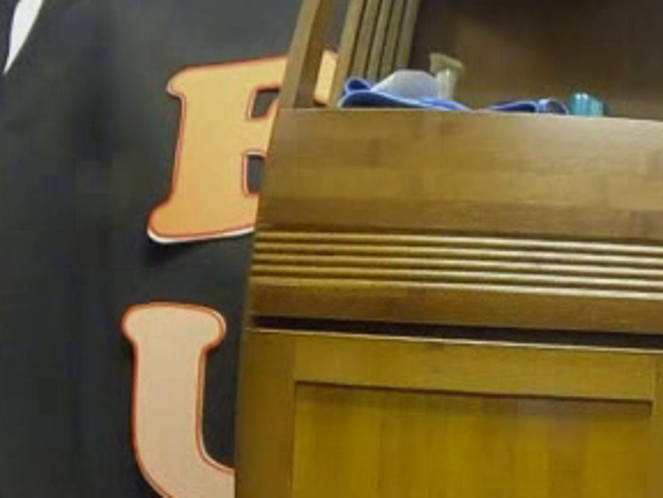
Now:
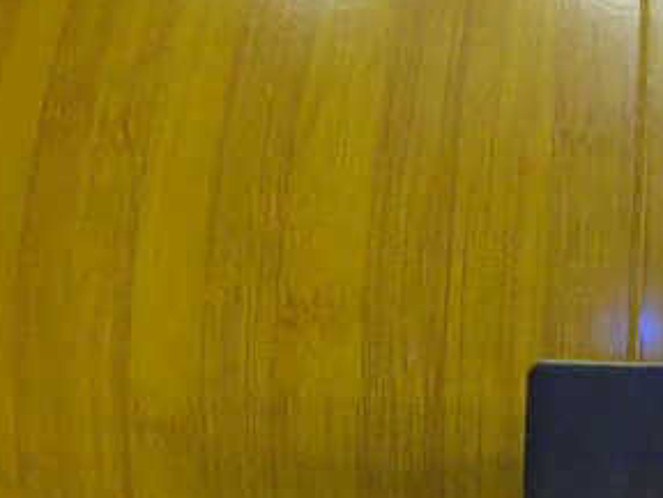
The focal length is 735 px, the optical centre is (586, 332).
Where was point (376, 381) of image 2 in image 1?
out of view
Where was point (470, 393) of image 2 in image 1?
out of view
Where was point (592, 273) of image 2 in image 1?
out of view
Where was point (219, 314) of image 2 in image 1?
out of view
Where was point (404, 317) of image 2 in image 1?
out of view
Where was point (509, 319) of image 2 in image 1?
out of view
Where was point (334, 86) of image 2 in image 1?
out of view
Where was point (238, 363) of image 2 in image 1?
out of view
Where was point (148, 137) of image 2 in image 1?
out of view
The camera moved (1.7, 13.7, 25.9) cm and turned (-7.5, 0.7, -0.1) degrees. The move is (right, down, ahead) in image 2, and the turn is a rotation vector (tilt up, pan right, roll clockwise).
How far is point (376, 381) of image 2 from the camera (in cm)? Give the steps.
Match in image 1: out of view, so can't triangulate
Depth by eye ≈ 15.9 cm
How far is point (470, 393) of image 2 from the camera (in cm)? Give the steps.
Match in image 1: out of view, so can't triangulate
Depth by eye ≈ 16.0 cm
